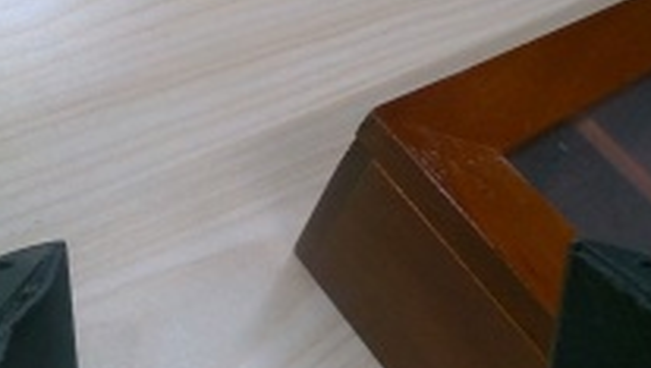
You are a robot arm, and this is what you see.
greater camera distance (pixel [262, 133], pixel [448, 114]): pixel [262, 133]
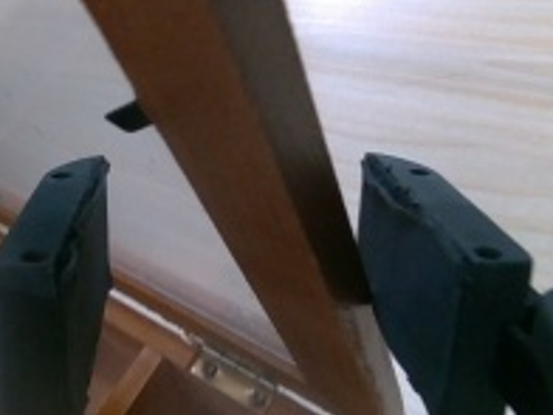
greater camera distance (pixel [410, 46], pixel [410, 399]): pixel [410, 46]
